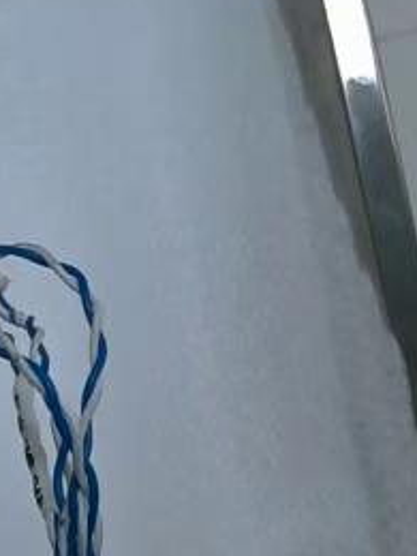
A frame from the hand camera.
From where the picture was taken, the surface at (82, 13) is about 256 mm away.
From where the picture was taken, the surface at (122, 257) is about 252 mm away.
From where the picture was taken, the surface at (208, 105) is about 258 mm away.
From where the picture was taken, the surface at (238, 484) is about 250 mm away.
From where the picture was taken, the surface at (137, 546) is about 245 mm away.
